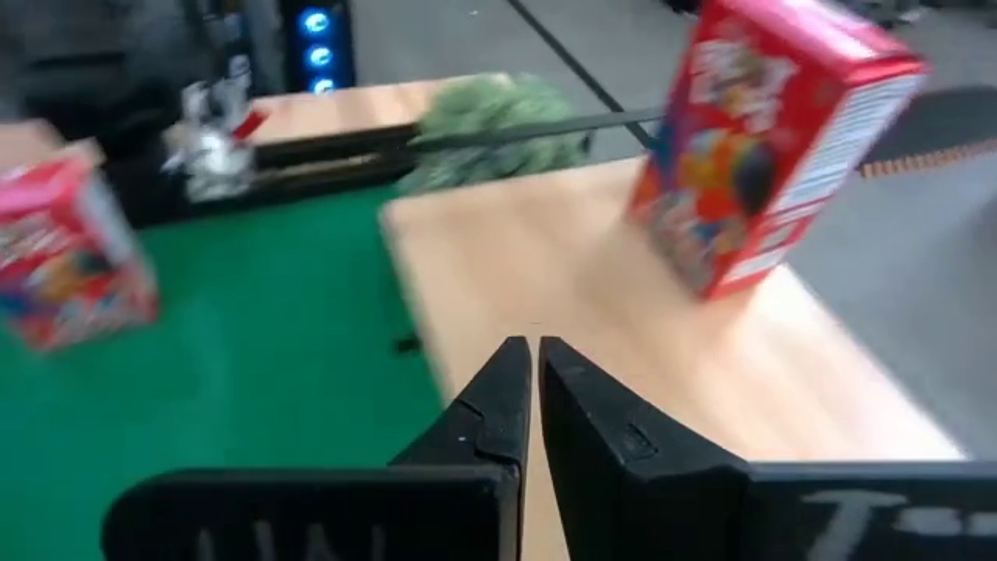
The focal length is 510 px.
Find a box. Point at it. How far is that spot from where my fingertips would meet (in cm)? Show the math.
Where the fingertips would meet: at (545, 365), depth ≈ 10.9 cm
Box: at (798, 80), depth ≈ 17.6 cm
Ahead = object depth - fingertip depth = 17.6 - 10.9 = 6.7 cm
Right of the fingertips ≈ 9.5 cm
Down from the fingertips ≈ -8.8 cm
Distance = sqrt(ahead^2 + right^2 + down^2) = sqrt(6.7^2 + 9.5^2 + (-8.8)^2) = 14.6 cm
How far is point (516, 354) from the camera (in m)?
0.095
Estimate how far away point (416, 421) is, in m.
0.349
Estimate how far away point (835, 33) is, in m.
0.171
